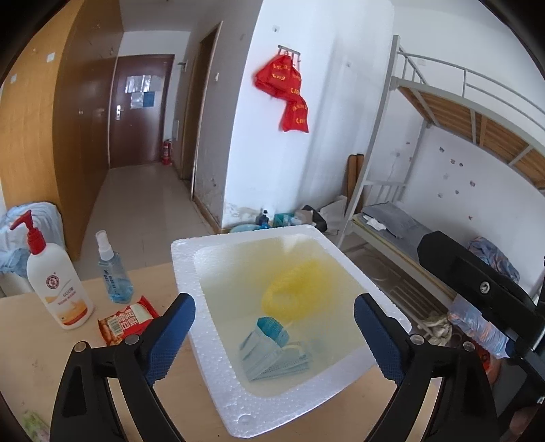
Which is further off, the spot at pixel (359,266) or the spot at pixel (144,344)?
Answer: the spot at pixel (359,266)
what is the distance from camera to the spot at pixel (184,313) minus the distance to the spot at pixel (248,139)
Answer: -1.27m
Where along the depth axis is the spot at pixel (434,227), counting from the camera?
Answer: 1.63m
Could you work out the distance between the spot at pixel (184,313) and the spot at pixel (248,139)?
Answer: 1.47m
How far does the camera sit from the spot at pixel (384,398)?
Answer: 0.22m
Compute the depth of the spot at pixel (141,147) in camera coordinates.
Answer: 2.89m
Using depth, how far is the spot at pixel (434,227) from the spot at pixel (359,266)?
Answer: 0.95m
